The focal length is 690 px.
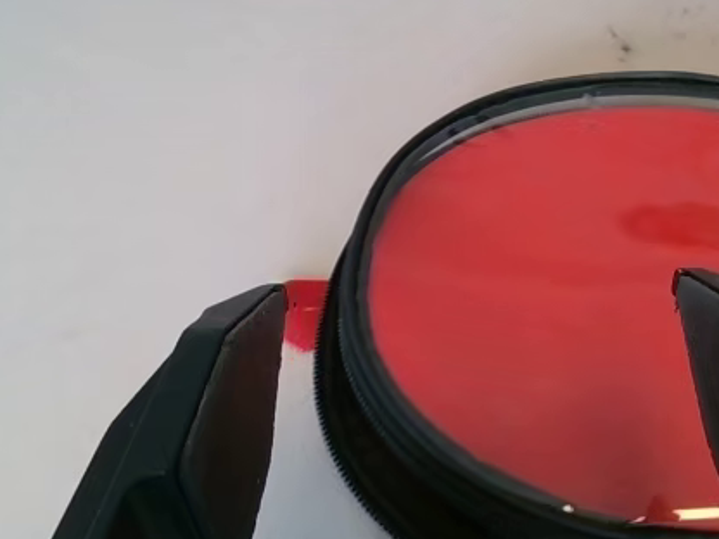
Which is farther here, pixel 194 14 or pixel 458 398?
pixel 194 14

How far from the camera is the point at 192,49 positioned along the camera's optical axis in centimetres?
33.8

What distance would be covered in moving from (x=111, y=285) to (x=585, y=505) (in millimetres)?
181

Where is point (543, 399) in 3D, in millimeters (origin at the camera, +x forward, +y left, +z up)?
(170, -47, -33)

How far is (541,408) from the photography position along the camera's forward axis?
0.169m

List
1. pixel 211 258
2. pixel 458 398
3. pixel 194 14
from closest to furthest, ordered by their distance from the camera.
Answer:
1. pixel 458 398
2. pixel 211 258
3. pixel 194 14

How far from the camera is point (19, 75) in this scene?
0.355m

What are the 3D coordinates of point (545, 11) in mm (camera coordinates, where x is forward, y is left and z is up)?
(301, -84, 117)

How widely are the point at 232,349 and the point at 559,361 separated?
10.7 cm

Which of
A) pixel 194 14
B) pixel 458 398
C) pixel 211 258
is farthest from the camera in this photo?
pixel 194 14

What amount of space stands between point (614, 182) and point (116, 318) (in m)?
0.176

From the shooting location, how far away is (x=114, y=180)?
0.291 meters

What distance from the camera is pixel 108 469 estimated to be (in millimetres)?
79

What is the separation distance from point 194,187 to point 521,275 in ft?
0.461

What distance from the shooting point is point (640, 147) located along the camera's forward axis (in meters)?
0.223

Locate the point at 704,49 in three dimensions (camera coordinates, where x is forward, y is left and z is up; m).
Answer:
(0.265, -0.140, 0.090)

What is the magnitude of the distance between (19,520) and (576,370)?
16.5 centimetres

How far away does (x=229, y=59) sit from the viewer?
0.327m

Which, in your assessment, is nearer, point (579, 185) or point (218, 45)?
point (579, 185)

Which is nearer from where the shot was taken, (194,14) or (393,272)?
(393,272)

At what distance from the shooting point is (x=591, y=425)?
164 mm

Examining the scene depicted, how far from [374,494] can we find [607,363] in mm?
71

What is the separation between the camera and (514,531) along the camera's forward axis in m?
0.149
